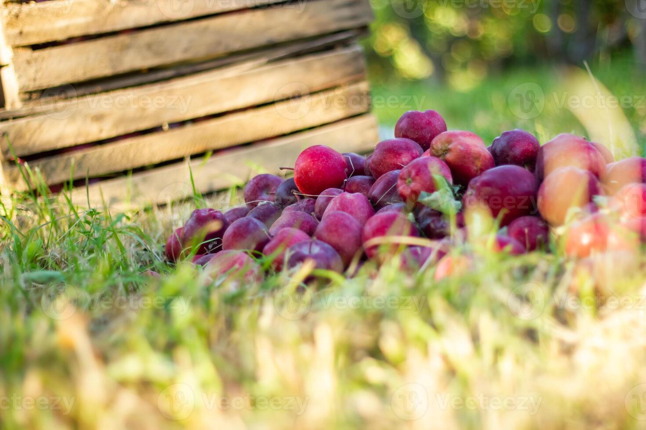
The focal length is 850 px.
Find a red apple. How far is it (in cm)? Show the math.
Position in the image: (569, 156)
Edge pixels: (537, 156), (603, 156)
Size in the image = 603 − 537 = 66 px
True size ≈ 6.3 cm
Depth = focal length × true size ÷ size in the image = 850 × 6.3 ÷ 66 = 81.1 cm
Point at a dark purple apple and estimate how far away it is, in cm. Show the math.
Position in the image: (503, 193)
Edge pixels: (464, 194), (535, 191)
Size in the image = √((535 − 464)² + (194 − 191)²) = 71 px
True size ≈ 6.6 cm
Depth = focal length × true size ÷ size in the image = 850 × 6.6 ÷ 71 = 79.0 cm
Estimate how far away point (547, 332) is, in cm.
64.9
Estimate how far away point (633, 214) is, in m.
0.75
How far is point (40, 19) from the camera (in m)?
1.13
